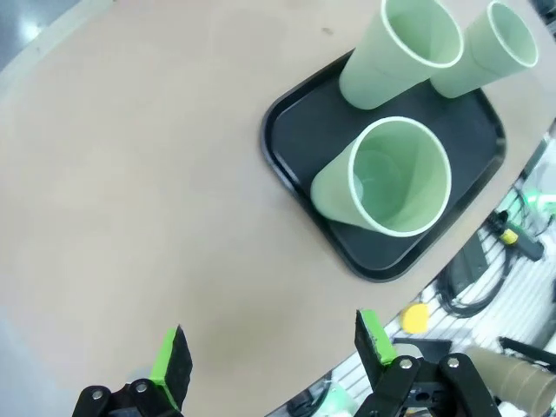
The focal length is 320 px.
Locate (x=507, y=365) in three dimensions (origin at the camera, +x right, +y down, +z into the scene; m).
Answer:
(0.458, 0.292, 0.441)

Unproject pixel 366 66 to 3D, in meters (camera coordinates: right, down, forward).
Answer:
(0.092, -0.146, 0.277)

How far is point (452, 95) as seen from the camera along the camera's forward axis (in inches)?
15.20

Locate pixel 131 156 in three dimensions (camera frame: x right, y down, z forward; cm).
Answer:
(-16.1, -6.7, 33.1)

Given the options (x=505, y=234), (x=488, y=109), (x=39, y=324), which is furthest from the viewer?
(x=505, y=234)

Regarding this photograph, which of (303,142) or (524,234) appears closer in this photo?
(303,142)

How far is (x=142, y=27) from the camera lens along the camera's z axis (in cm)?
33.1

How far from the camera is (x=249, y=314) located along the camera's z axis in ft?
1.157

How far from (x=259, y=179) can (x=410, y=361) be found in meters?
0.281

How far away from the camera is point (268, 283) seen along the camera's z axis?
0.357 metres

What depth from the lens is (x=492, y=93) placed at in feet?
1.396

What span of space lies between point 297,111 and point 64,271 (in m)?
0.339

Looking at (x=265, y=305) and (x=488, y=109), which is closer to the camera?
(x=265, y=305)

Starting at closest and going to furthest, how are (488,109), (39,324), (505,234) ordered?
(39,324) → (488,109) → (505,234)

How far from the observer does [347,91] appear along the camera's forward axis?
0.350 metres

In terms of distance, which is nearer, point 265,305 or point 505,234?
point 265,305

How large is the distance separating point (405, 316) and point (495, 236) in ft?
0.921

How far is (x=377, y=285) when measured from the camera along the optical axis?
0.380 meters

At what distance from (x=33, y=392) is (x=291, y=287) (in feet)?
1.301

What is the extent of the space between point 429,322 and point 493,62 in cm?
48.8

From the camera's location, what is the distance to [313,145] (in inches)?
14.28

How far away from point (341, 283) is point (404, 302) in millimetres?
98

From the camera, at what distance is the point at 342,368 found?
1.713ft
